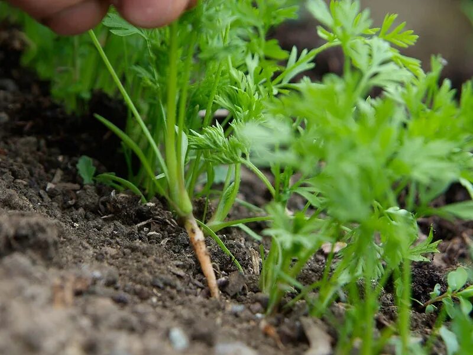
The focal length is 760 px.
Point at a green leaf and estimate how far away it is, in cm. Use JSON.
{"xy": [121, 183], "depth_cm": 24.8}
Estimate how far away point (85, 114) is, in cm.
27.7
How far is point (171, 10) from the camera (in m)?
0.19
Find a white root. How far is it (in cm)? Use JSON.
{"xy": [202, 254], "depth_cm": 21.1}
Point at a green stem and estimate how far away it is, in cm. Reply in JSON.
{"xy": [207, 119], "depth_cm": 22.3}
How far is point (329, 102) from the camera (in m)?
0.17
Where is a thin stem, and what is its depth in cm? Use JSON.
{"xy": [172, 115], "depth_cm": 20.3}
